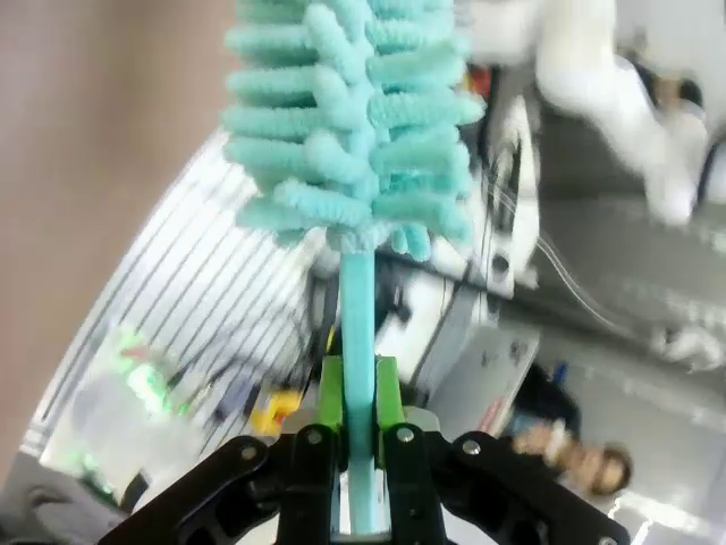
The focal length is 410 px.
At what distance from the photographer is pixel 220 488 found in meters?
0.091

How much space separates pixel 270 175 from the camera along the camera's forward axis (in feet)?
0.314

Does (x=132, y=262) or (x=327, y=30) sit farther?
(x=132, y=262)

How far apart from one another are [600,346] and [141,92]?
2.713 meters

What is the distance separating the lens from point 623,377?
2.150 m

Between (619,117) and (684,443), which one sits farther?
(684,443)

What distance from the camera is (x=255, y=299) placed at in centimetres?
65.4

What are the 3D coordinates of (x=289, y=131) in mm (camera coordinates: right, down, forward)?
(-17, -35, 91)

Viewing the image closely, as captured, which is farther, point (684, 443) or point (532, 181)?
point (684, 443)

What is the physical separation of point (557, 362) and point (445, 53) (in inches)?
105.53

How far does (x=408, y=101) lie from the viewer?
0.094 metres

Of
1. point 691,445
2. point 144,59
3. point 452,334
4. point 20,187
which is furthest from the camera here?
point 691,445

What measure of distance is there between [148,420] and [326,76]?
590mm

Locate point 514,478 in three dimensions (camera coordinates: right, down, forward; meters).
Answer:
(0.038, 0.050, 0.091)

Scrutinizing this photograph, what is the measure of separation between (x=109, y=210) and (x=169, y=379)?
0.320 m

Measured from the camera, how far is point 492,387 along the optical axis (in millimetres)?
958

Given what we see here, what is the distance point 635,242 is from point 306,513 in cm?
307.9

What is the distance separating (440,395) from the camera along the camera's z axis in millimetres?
1048

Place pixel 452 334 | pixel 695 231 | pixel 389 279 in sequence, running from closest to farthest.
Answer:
pixel 389 279 < pixel 452 334 < pixel 695 231

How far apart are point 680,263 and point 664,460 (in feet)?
4.304

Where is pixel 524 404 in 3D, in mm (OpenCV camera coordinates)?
(640, 500, 1499)

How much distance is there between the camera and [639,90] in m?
0.542

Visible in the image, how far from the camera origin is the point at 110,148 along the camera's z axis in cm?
28.9
